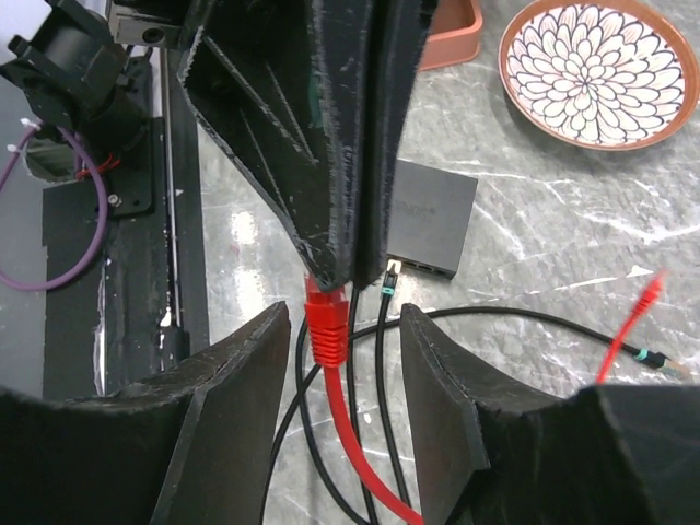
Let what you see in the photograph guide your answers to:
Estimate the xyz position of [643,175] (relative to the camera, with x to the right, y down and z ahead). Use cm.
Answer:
(29.8, -8.8, 44.5)

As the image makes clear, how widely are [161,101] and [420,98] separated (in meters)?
0.29

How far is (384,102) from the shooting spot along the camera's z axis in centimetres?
11.5

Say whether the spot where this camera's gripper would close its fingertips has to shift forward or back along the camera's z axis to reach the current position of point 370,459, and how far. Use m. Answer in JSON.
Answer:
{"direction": "forward", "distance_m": 0.217}

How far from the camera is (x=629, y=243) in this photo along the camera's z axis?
423 mm

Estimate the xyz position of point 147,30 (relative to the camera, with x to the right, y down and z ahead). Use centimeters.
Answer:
(-6.1, -6.6, 12.3)

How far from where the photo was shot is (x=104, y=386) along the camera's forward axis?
0.39m

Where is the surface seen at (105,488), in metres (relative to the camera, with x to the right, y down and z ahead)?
(-0.030, 0.027, 0.051)

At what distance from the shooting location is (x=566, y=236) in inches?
16.77

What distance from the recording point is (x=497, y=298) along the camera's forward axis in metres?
0.41

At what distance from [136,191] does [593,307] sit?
0.47 metres

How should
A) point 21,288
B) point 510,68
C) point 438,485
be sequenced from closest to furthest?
point 438,485 < point 21,288 < point 510,68

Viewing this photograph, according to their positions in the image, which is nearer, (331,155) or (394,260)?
(331,155)

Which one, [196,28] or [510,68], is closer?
[196,28]

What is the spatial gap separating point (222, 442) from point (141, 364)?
364mm

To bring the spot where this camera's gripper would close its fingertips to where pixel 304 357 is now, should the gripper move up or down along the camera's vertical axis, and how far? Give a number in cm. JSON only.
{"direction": "down", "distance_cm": 7.0}

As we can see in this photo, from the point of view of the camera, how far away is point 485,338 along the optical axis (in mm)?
397

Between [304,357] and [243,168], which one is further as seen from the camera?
[304,357]

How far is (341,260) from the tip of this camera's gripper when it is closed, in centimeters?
3.0

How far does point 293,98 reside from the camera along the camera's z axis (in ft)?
0.40

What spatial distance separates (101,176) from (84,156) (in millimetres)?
24

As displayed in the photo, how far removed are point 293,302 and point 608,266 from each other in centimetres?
30.7

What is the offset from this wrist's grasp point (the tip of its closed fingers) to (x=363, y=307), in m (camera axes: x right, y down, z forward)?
(0.011, 0.027, 0.258)

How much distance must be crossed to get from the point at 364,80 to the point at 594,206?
0.40 meters

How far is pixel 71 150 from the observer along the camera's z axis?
0.46m

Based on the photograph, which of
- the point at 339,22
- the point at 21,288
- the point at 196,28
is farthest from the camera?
the point at 21,288

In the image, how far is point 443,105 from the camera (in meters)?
0.48
